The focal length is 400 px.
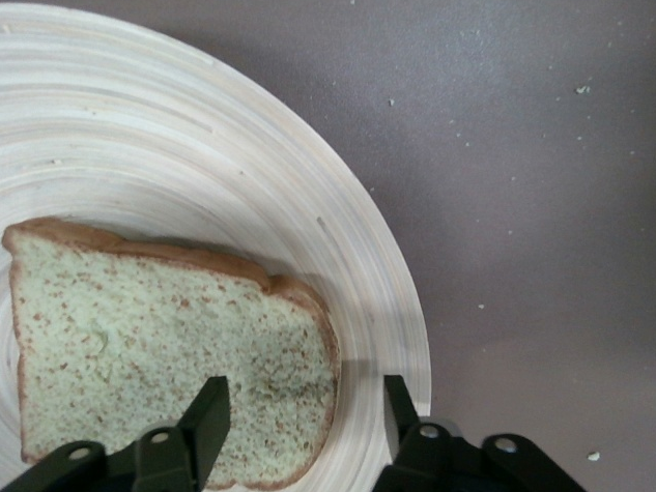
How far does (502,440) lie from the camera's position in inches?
4.09

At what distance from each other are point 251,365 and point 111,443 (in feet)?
0.254

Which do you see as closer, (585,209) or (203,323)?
(203,323)

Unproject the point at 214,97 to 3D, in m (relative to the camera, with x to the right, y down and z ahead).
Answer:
(-0.040, -0.052, 0.141)

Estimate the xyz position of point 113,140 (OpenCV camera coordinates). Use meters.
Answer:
(-0.083, -0.041, 0.156)

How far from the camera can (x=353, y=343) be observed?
16.9cm

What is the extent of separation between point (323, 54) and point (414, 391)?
14.8cm

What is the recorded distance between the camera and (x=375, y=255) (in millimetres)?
152

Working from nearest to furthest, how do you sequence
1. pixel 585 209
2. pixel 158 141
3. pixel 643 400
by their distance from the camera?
pixel 158 141
pixel 585 209
pixel 643 400

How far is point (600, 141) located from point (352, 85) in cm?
11.4

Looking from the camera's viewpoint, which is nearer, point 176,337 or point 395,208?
point 176,337

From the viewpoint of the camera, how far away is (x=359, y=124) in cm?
17.9

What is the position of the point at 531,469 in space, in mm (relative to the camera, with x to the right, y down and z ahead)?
(48, 53, 94)

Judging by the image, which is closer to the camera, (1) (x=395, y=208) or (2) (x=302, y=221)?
(2) (x=302, y=221)

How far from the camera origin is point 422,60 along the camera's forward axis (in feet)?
0.563

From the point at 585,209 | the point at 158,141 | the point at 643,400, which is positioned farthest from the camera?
the point at 643,400

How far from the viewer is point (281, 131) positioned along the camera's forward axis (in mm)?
142

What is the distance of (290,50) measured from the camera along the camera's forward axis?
172 millimetres

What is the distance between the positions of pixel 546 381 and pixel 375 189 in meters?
0.135

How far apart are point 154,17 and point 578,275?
227 millimetres

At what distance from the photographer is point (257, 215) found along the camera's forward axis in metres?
0.163

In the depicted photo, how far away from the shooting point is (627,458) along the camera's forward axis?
0.705 feet

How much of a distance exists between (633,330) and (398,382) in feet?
0.451
